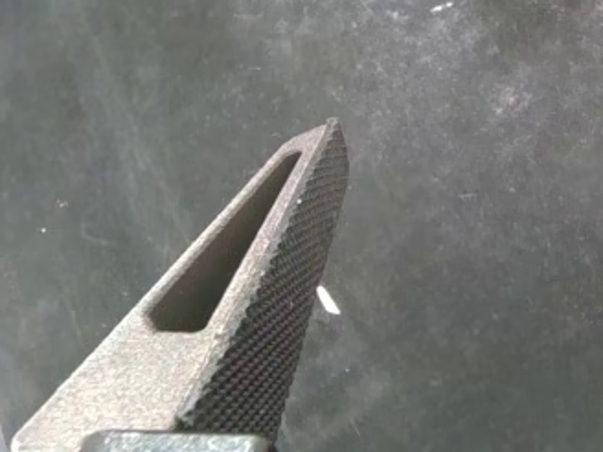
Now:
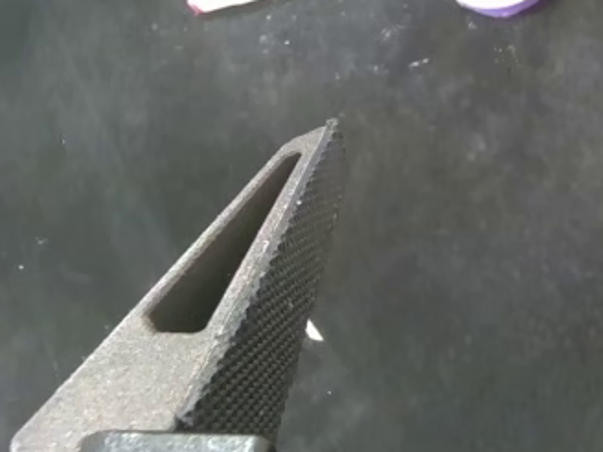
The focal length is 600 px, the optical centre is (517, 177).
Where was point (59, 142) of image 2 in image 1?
[76, 100]
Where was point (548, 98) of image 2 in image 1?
[587, 43]
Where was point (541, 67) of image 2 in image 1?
[578, 7]
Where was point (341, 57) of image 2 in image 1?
[357, 2]
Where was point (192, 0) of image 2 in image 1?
out of view
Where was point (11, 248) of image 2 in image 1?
[34, 210]
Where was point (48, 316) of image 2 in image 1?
[70, 280]
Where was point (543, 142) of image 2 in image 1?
[580, 94]
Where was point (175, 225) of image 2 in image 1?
[190, 186]
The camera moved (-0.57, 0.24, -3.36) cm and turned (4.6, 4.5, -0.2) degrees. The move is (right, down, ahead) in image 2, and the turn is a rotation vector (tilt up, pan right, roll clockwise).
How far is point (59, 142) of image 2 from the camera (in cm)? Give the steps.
Same point in image 1: (76, 100)
Lens distortion: too large to triangulate
Estimated depth: about 37.4 cm
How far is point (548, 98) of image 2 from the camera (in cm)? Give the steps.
Same point in image 1: (587, 43)
Lens distortion: small
Without the rotation = (587, 43) rotated by (-4.6, -4.5, 0.2) degrees = (539, 94)
Shift in x = 539 - 548 = -9 px, too small to triangulate
Estimated depth: about 30.3 cm
